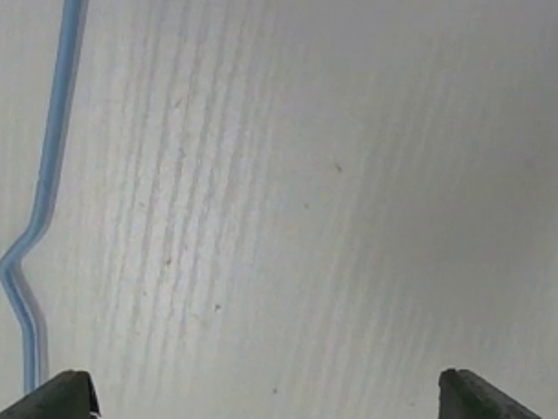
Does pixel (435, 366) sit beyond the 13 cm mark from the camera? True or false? true
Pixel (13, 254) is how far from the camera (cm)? about 25.4 cm
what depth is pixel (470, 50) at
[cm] about 21.5 cm
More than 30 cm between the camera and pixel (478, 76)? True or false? false
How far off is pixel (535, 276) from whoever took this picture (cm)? about 22.2 cm
